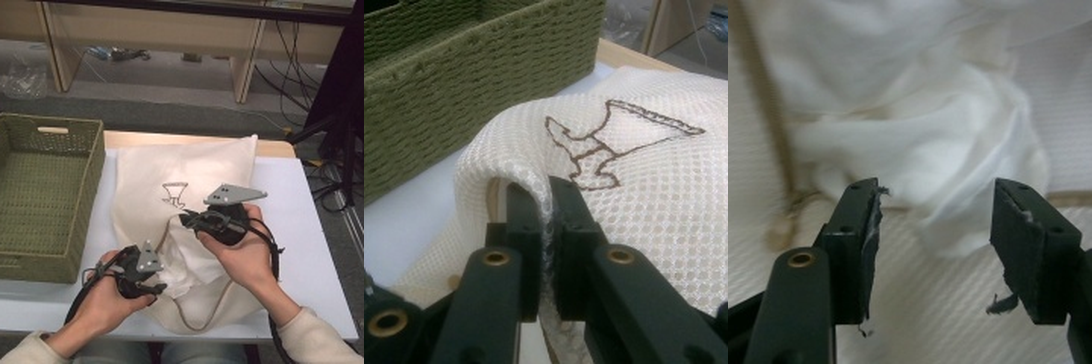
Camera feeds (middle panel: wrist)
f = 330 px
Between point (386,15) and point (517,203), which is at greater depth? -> Of point (386,15) and point (517,203), the more distant from the viewpoint is point (386,15).
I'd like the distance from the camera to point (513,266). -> The z-distance from the camera to point (513,266) is 2.7 inches.
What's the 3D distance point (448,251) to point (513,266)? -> Measured in 3D, the distance from point (448,251) to point (513,266) is 8.3 inches.
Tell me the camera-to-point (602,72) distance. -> Point (602,72) appears at a camera distance of 17.6 inches.
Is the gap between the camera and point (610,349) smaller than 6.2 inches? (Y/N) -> Y
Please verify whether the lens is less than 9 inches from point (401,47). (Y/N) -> N
